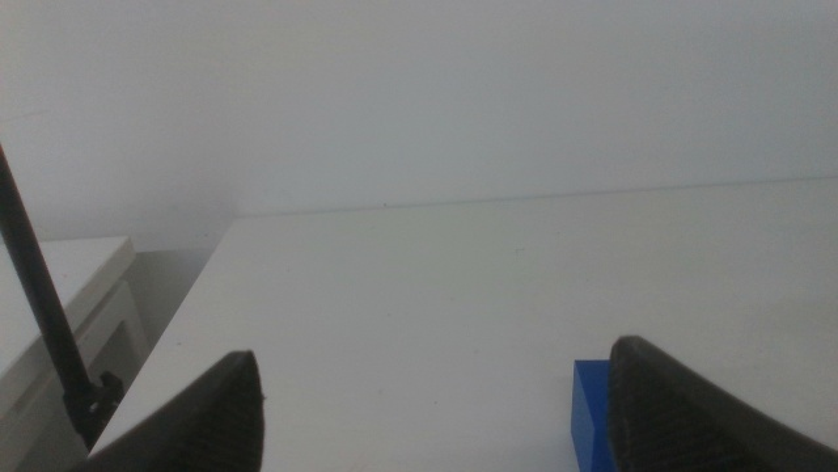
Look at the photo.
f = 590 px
Q: in the end effector's frame, how should the end effector translate to align with the blue cube at pixel [592, 416]?
A: right: 3 inches, down: 4 inches B: left: 3 inches, down: 4 inches C: left: 3 inches, up: 4 inches D: right: 3 inches, up: 4 inches
Answer: A: right: 3 inches, down: 4 inches
Looking down the gripper's axis, how far ahead of the tips is the blue cube at pixel [592, 416]?
A: 5 inches B: 2 inches C: 3 inches
Answer: A: 5 inches
